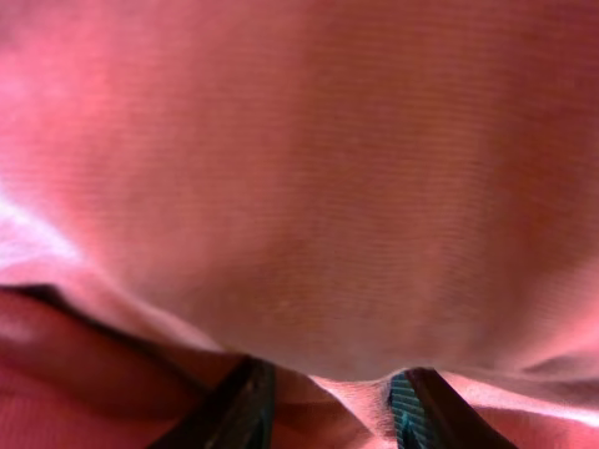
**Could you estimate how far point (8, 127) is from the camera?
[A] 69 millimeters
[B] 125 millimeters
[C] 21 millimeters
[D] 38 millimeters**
[A]

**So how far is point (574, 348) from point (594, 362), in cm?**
1.0 centimeters

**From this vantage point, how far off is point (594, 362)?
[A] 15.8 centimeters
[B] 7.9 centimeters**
[B]

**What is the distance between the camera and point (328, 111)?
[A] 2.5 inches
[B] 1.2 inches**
[A]

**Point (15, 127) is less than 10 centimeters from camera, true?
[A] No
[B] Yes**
[B]

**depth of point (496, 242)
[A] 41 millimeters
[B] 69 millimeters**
[B]

